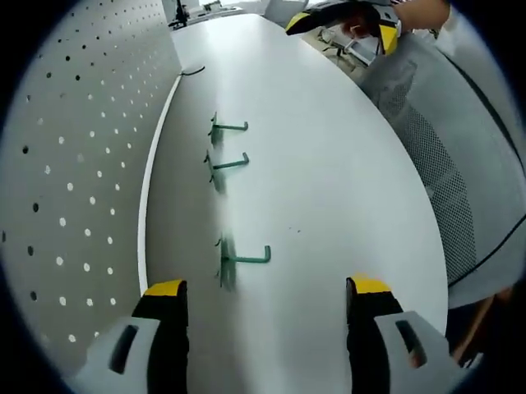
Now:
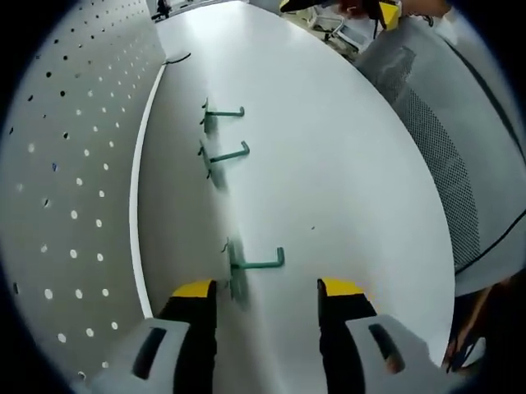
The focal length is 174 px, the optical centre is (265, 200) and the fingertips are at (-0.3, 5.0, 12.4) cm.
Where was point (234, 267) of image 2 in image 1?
[225, 260]
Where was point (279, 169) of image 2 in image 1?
[274, 178]
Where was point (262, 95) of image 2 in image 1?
[266, 111]
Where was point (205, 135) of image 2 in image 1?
[211, 145]
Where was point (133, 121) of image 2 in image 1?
[148, 130]
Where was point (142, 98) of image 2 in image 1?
[158, 108]
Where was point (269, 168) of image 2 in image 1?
[265, 177]
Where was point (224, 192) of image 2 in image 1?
[224, 195]
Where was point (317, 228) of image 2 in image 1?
[304, 231]
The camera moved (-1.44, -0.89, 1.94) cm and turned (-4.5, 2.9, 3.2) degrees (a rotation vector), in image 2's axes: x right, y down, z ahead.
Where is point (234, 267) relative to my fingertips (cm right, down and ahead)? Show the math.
Match in image 1: (225, 260)
Lens distortion: small
With the camera's turn undone = (225, 260) rotated by (4.5, -2.9, -3.2) degrees = (220, 248)
Disparity in y = 248 - 267 = -19 px
Pixels from centre = 248 - 200 = 48 px
Depth = (focal length · move down - pixels from centre · move ahead) / disparity = (174 · (-0.89) - 48 · 1.94) / (-19) = (-154.86 - 93.12) / (-19) = -247.98 / (-19) = 13.1 cm
Right of the camera ≈ -2.5 cm
Down from the camera ≈ 5.4 cm
Offset = (right, down, depth) - fingertips = (-2.5, 5.4, 13.1) - (-0.3, 5.0, 12.4) = (-2.2, 0.4, 0.7) cm
If I closed now, would that point be between the fingertips? maybe
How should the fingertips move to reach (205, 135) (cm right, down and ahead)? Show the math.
Match in image 1: (211, 145)
Lens distortion: small
With the camera's turn undone = (211, 145) rotated by (4.5, -2.9, -3.2) degrees = (196, 132)
Disparity in x = 196 - 205 = -9 px, too small to triangulate
Depth ≈ 16.3 cm
Right of the camera ≈ -6.2 cm
Down from the camera ≈ -6.7 cm
Offset = (right, down, depth) - fingertips = (-6.2, -6.7, 16.3) - (-0.3, 5.0, 12.4) = (-5.9, -11.7, 3.9) cm
If I closed now, would that point be between the fingertips? no
